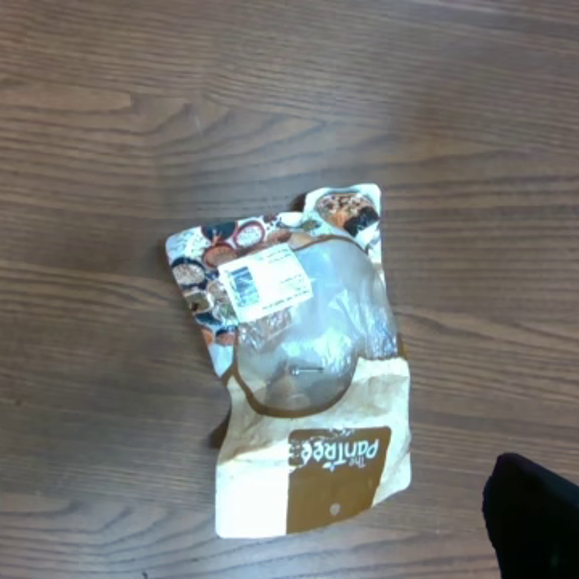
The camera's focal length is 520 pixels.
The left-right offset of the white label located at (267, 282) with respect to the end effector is 19 millimetres to the right.
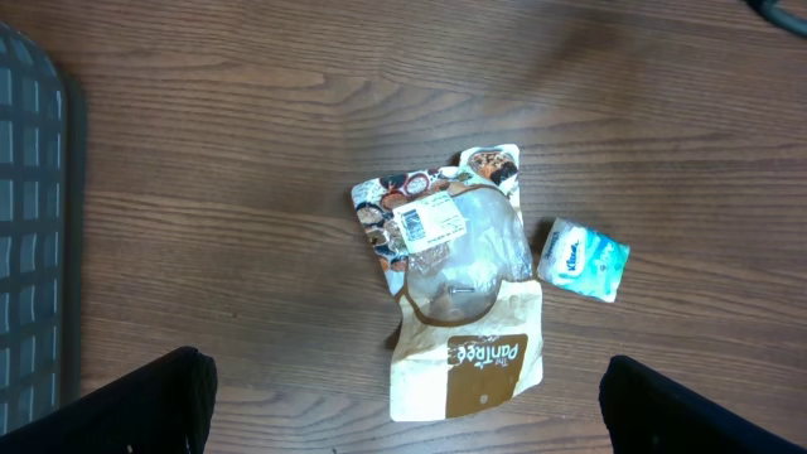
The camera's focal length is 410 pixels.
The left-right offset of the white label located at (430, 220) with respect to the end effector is 19 millimetres to the right.
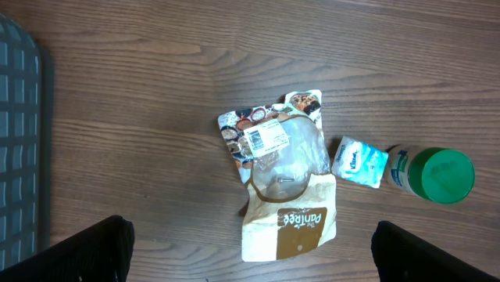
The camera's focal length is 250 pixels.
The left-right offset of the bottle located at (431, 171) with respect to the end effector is 211 millimetres to the right.
